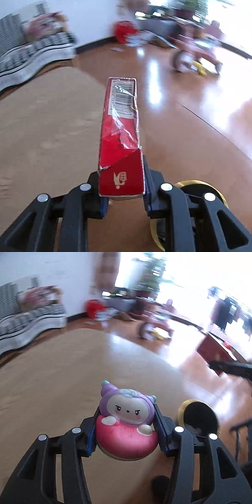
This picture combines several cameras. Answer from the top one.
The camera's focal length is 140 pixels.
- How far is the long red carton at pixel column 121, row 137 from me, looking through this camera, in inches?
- 3.4 inches
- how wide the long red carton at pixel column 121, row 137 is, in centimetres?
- 2.4 centimetres
